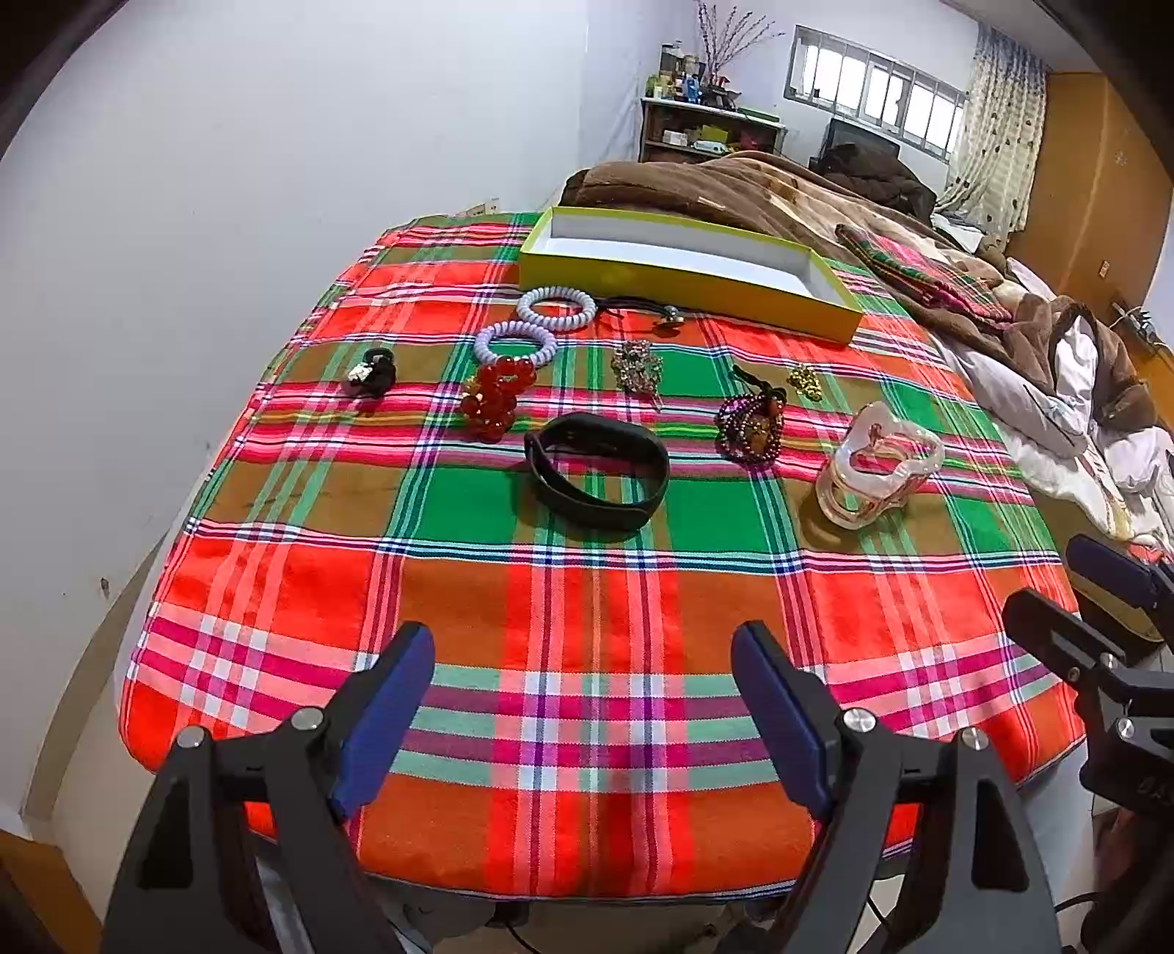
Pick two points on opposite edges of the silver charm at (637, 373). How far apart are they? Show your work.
Real size ≈ 2.7 cm
Endpoints: (614, 373), (661, 374)
Apparent size = sqrt((661 - 614)^2 + (374 - 373)^2) = 47 px
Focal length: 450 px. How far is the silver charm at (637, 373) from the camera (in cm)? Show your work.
Distance from the camera = focal length * real size / apparent size = 450 * 2.7 / 47 = 25.9 cm
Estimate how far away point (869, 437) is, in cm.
19.6
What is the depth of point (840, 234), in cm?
66.8
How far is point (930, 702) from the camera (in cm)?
13.7
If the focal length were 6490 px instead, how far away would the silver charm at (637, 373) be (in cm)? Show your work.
Distance from the camera = focal length * real size / apparent size = 6490 * 2.7 / 47 = 372.8 cm
